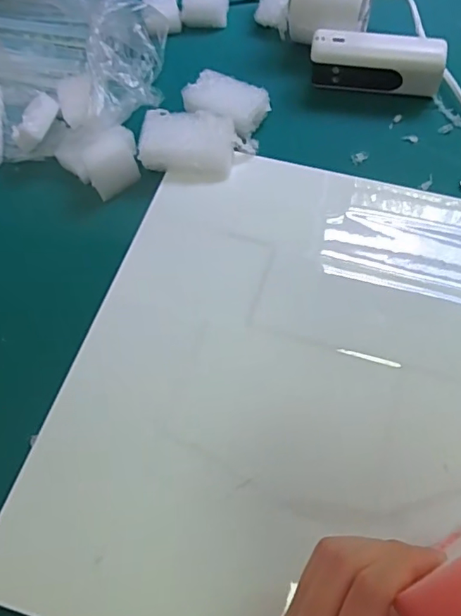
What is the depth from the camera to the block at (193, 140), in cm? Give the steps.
Edges: (139, 134), (234, 148)
Physical size parallel to the image plane ≈ 6.6 cm
Size in pixels = √((234 - 139)² + (148 - 134)²) = 96 px
Focal length ≈ 520 px
Depth = focal length · physical size / size in pixels = 520 · 6.6 / 96 = 35.8 cm
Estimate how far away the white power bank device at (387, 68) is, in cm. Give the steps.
Edges: (310, 56), (446, 68)
Physical size parallel to the image plane ≈ 10.0 cm
Size in pixels = √((446 - 310)² + (68 - 56)²) = 137 px
Depth = focal length · physical size / size in pixels = 520 · 10.0 / 137 = 38.0 cm
